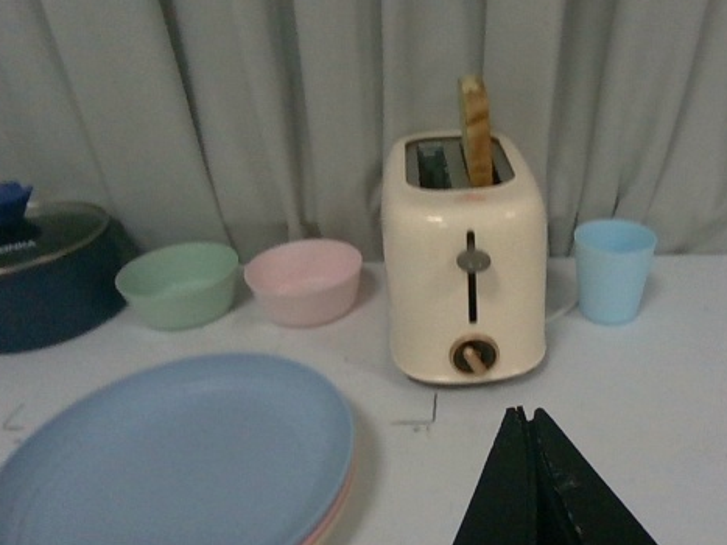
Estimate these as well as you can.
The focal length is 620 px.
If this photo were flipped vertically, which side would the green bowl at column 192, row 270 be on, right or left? left
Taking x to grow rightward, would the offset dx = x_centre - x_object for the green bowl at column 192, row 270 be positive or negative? positive
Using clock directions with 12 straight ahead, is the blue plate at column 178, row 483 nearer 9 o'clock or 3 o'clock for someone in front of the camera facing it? 3 o'clock
